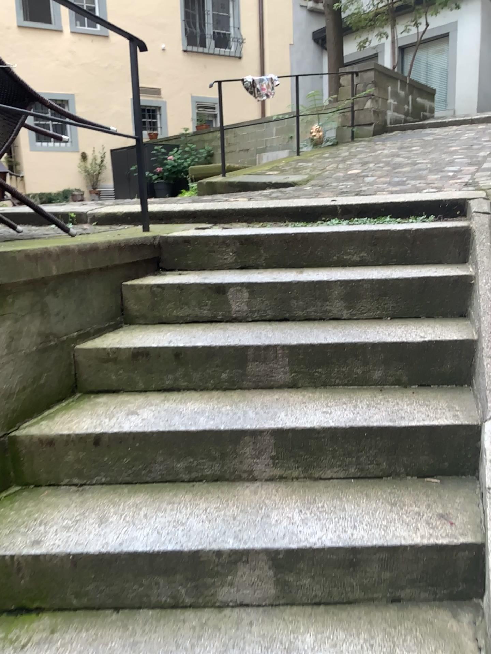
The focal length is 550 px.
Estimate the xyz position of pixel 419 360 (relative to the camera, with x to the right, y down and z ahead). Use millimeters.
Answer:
(634, 147, 1984)

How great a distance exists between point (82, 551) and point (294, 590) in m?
0.57

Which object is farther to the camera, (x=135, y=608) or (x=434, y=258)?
(x=434, y=258)

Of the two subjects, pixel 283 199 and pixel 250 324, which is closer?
pixel 250 324

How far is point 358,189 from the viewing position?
131 inches

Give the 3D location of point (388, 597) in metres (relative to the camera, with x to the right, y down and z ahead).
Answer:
(0.38, 0.73, 1.44)

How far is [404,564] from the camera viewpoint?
1.43 m

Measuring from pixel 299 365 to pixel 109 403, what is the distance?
69 cm

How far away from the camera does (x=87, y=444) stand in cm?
173

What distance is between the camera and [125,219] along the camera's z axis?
318 cm

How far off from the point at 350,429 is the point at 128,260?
1199 mm

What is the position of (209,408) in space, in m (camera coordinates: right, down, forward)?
(-0.12, 0.30, 1.86)

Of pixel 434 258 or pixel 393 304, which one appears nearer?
pixel 393 304

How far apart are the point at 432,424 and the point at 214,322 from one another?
0.96m

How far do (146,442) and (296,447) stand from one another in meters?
0.48

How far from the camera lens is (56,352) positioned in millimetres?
1928

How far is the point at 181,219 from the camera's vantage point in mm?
3016

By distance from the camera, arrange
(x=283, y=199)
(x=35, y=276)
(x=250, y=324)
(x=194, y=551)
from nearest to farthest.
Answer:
(x=194, y=551), (x=35, y=276), (x=250, y=324), (x=283, y=199)

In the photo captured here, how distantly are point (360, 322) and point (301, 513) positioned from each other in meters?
0.90

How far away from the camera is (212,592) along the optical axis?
1453 millimetres

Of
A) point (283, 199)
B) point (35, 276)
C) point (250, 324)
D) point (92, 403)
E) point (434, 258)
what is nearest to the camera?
point (35, 276)

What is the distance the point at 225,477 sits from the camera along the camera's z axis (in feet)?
5.66

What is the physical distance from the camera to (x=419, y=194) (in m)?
2.97
